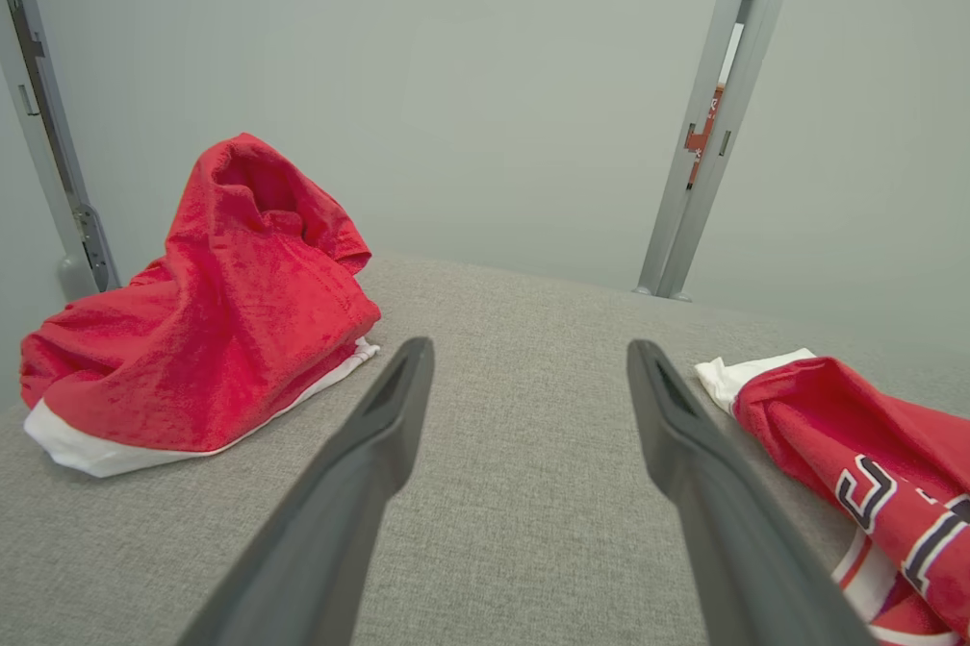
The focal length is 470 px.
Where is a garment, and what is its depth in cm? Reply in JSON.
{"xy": [184, 355], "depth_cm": 22.3}
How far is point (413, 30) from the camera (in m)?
0.625
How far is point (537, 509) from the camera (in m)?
0.229
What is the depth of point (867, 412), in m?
0.244
